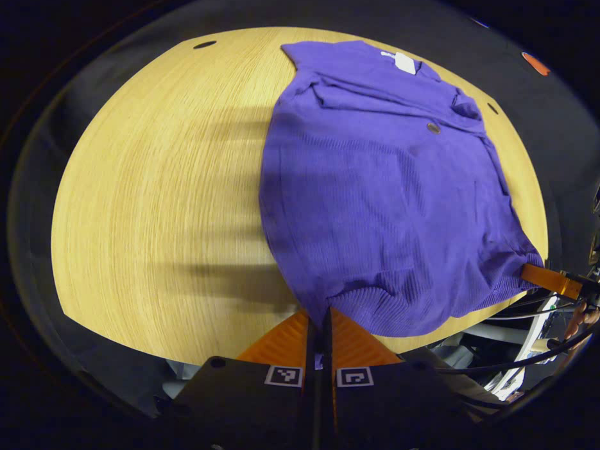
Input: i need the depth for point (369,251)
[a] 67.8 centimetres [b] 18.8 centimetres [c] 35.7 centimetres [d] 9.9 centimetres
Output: [b] 18.8 centimetres
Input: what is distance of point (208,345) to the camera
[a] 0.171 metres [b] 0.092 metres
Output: [a] 0.171 metres
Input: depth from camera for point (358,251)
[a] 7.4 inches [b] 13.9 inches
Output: [a] 7.4 inches
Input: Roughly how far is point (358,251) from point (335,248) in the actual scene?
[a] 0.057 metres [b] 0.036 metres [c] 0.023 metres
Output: [c] 0.023 metres
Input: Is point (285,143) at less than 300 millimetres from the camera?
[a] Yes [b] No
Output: [a] Yes
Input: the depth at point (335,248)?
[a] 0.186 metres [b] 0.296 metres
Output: [a] 0.186 metres
